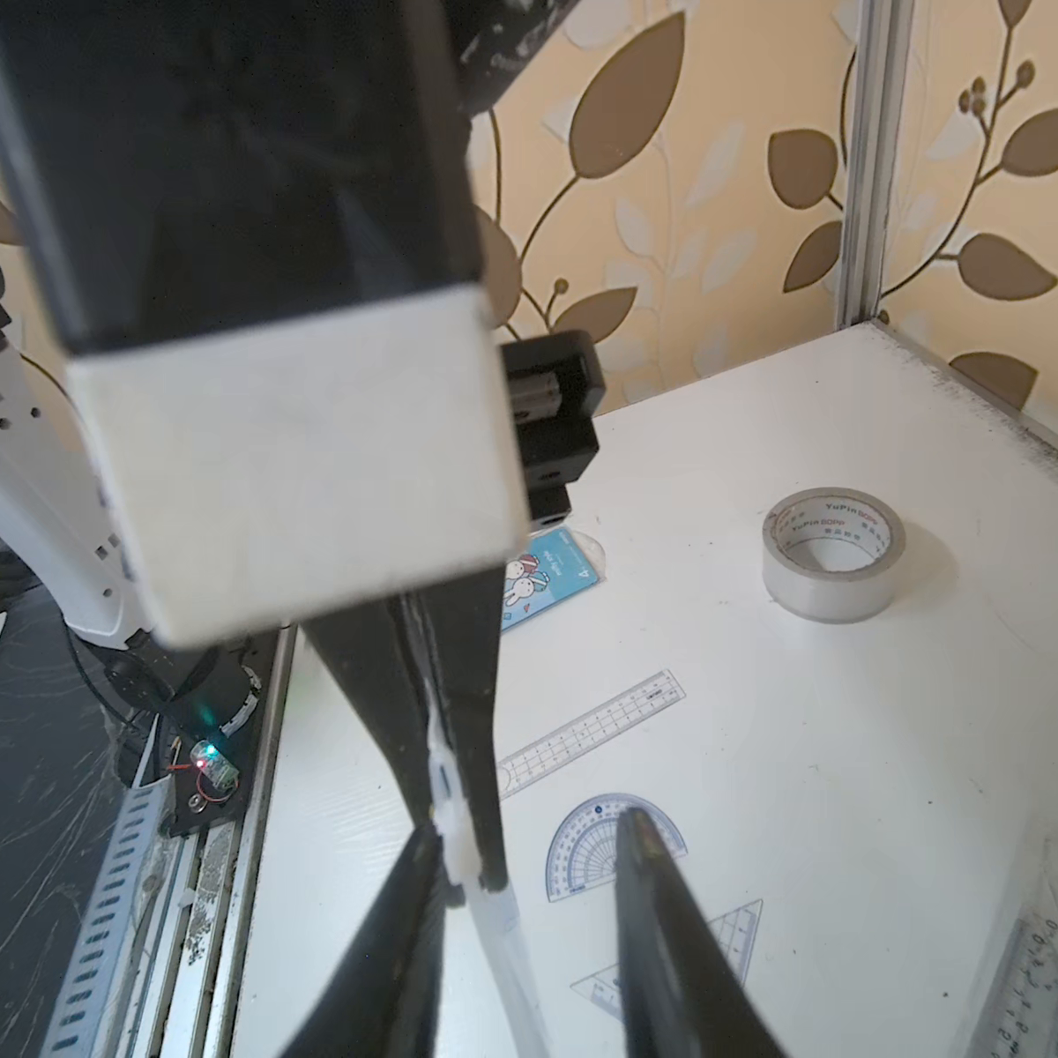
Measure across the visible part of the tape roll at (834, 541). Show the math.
Real size ≈ 10.2 cm
Opposite edges: (833, 488), (833, 622)
Size in pixels = 622 − 488 = 134 px
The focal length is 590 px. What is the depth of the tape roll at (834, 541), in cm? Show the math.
Distance = focal length × real size / size in pixels = 590 × 10.2 / 134 = 44.9 cm
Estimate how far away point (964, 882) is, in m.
0.313
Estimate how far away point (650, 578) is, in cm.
52.3
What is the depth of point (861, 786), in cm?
36.1
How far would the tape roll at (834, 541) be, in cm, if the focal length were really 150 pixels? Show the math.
Distance = focal length × real size / size in pixels = 150 × 10.2 / 134 = 11.4 cm
